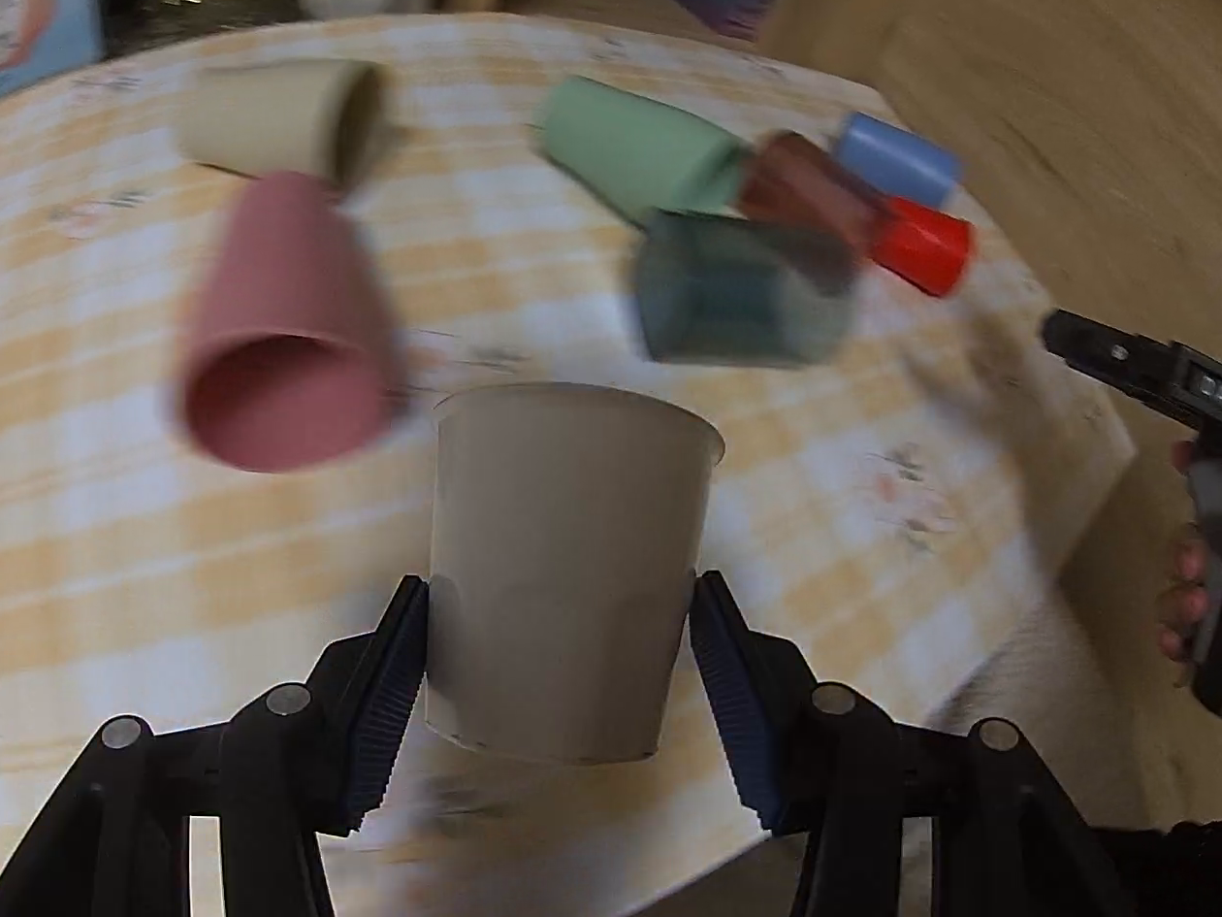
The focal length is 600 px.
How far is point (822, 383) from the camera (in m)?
0.293
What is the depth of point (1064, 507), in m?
0.311
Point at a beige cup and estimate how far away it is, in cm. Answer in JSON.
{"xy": [570, 497], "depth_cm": 10.5}
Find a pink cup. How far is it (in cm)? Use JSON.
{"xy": [290, 375], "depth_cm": 20.3}
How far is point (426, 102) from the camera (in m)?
0.338
